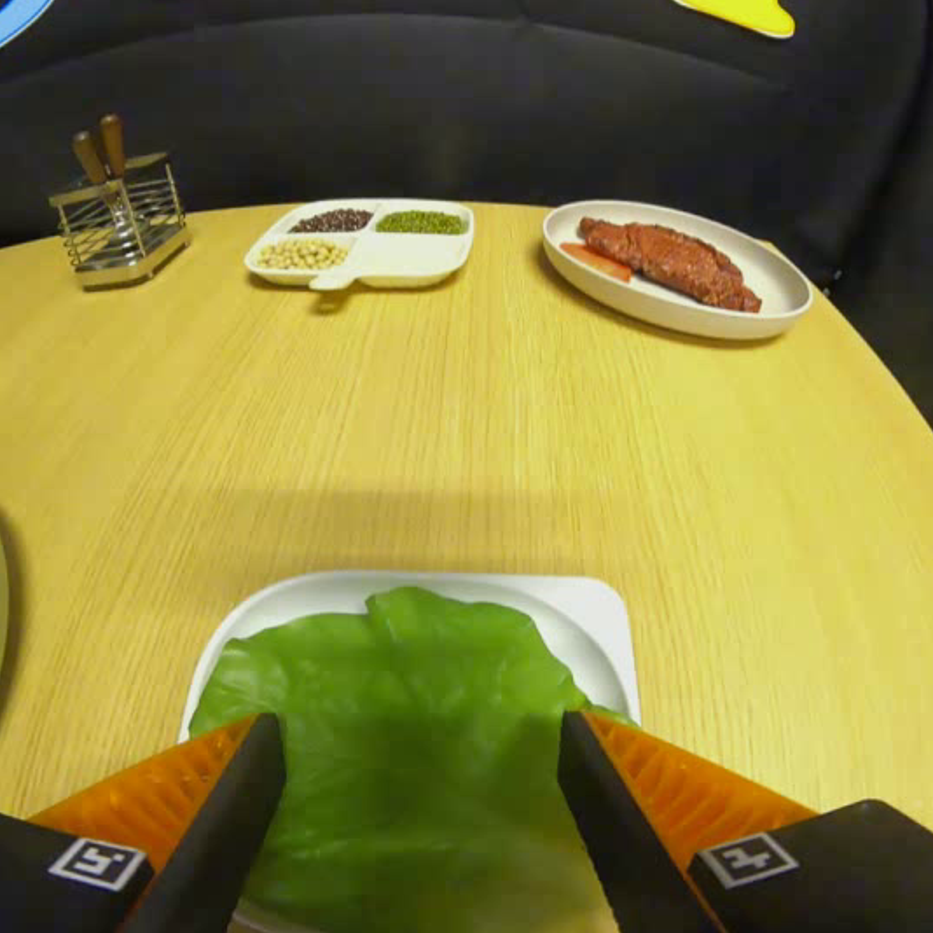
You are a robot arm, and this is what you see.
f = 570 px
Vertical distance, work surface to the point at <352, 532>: 0.0 inches.
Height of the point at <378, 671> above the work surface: 0.6 inches.
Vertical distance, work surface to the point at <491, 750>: 0.7 inches.
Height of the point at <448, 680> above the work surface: 0.7 inches.
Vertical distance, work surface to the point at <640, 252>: 1.2 inches.
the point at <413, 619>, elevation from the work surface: 0.8 inches.
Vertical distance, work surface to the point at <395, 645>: 0.7 inches.
